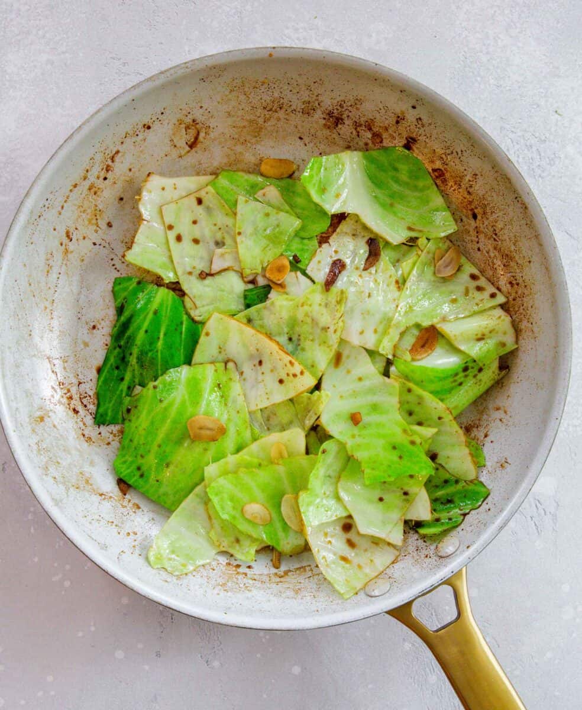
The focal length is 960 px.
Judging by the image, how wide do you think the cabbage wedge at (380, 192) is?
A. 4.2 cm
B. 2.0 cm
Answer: A
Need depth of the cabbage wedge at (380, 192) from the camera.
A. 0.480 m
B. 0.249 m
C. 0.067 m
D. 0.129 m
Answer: A
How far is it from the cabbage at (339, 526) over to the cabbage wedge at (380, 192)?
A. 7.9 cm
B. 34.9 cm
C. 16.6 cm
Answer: C
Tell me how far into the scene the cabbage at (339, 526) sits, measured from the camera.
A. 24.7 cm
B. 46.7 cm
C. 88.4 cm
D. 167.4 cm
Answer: B
